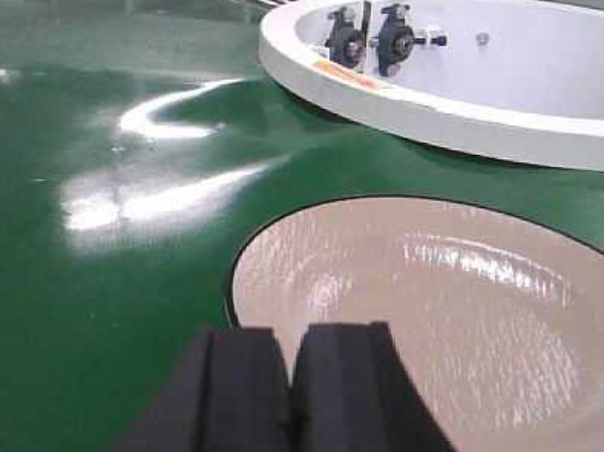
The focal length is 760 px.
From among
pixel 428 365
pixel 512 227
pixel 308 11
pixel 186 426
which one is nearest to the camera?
pixel 186 426

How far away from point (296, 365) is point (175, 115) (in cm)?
58.1

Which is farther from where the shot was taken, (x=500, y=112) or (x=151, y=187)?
(x=500, y=112)

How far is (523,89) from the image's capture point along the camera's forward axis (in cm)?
115.7

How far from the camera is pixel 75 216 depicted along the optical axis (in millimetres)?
480

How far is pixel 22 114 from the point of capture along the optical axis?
2.072 ft

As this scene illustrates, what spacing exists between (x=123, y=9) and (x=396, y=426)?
0.990 m

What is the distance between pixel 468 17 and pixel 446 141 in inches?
22.21

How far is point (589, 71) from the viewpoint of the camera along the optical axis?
1111 millimetres

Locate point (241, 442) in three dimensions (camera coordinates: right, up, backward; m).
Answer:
(-0.007, -0.026, -0.093)

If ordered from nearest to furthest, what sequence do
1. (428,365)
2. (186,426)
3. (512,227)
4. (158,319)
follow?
1. (186,426)
2. (428,365)
3. (158,319)
4. (512,227)

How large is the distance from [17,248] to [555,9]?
930mm

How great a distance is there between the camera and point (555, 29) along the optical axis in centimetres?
112.0

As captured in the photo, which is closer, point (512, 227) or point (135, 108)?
point (512, 227)

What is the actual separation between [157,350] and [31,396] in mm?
62

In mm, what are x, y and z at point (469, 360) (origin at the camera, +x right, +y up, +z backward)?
(77, -62, -353)

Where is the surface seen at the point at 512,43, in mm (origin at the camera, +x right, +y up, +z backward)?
(320, 277, -1141)

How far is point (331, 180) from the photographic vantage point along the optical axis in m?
0.576

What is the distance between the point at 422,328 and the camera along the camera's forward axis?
1.218ft

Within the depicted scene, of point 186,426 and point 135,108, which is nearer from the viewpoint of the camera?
point 186,426

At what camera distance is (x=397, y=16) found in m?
1.070

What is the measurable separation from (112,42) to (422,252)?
0.564m

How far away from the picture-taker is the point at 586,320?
0.381 m
